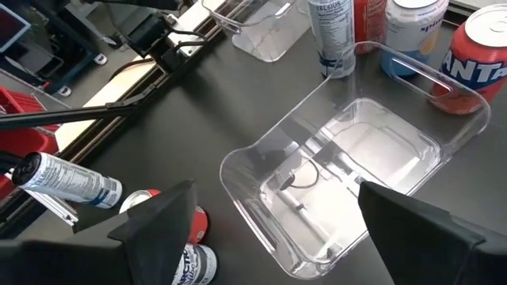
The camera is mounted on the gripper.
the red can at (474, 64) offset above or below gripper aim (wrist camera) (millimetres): up 41
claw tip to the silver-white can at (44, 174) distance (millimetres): 418
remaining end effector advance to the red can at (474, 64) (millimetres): 177
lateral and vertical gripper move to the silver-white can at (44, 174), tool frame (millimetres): left 322, then down 118
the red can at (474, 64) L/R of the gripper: right
